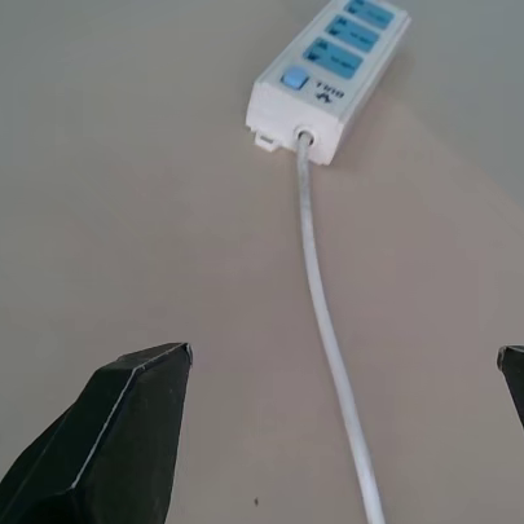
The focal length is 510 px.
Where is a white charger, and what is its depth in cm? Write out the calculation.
Pixel: (315, 89)
Opposite edges: (285, 50), (367, 99)
Size in pixels = √((367 - 285)² + (99 - 50)²) = 96 px
Real size ≈ 6.0 cm
Distance = focal length × real size / size in pixels = 510 × 6.0 / 96 = 31.9 cm
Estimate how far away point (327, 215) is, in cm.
31.0
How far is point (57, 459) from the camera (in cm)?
6.1
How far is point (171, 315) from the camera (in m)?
0.238
